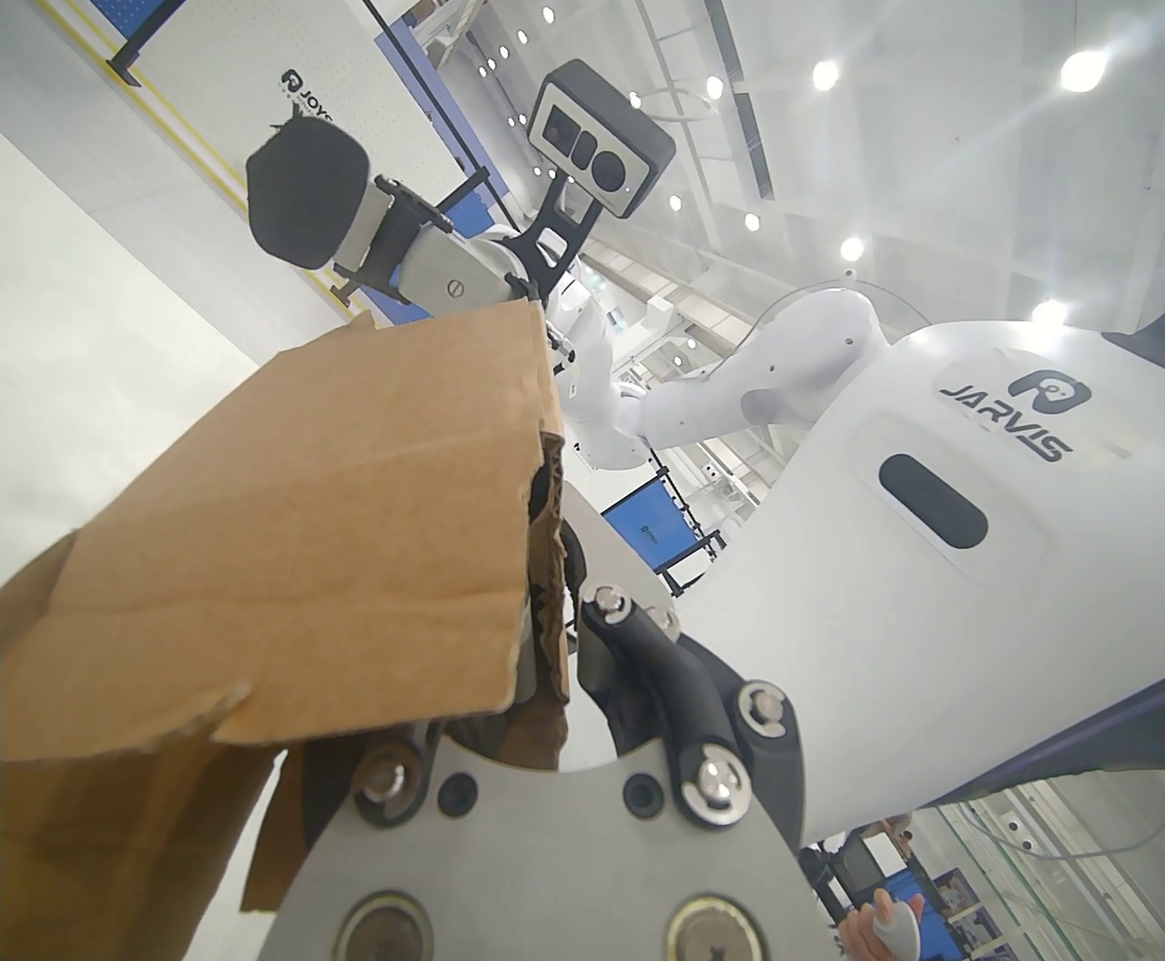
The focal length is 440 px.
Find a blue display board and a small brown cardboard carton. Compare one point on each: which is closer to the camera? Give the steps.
Blue display board: pixel (644, 519), depth ≈ 406.0 cm
Small brown cardboard carton: pixel (369, 575), depth ≈ 5.9 cm
Comparison: 5.9 < 406.0
Answer: small brown cardboard carton
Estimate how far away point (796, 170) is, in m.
4.24
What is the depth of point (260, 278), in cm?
201.9
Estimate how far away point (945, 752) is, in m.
0.22
